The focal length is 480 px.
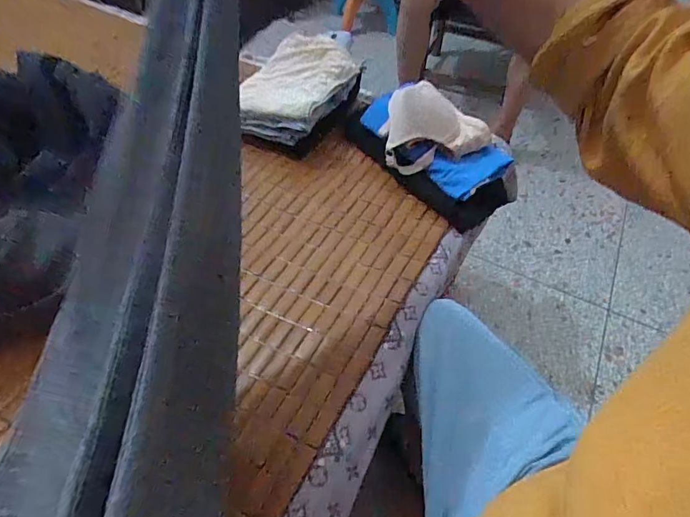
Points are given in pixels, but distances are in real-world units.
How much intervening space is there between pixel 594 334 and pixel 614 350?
58 millimetres

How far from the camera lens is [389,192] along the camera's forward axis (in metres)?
0.773

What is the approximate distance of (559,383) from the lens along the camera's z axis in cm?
105.5

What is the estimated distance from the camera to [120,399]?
0.298 m

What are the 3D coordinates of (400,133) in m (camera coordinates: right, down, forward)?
(0.088, -0.195, 0.741)

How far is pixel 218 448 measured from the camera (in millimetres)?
488

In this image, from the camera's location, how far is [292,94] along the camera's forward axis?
0.844 meters

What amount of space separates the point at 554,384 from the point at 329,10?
1.771 metres

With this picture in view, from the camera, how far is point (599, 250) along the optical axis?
4.436ft

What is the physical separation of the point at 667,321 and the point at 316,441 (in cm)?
108.8

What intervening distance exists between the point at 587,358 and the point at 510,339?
0.184 m

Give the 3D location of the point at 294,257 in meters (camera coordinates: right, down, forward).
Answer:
(-0.071, -0.002, 0.703)

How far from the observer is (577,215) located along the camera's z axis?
143.0 cm

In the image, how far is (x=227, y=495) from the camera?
0.472m

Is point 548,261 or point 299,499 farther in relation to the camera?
point 548,261

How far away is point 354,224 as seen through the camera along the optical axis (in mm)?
738

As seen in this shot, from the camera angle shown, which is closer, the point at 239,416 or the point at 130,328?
the point at 130,328

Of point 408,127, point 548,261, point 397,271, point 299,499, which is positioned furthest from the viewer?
point 548,261

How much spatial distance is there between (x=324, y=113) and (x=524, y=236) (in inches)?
30.62

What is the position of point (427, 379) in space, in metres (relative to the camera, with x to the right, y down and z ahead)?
(0.096, 0.139, 0.544)

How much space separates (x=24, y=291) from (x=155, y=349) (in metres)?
0.393

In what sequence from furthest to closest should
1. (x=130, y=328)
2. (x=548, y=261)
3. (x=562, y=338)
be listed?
(x=548, y=261)
(x=562, y=338)
(x=130, y=328)

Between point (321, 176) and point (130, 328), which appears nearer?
point (130, 328)
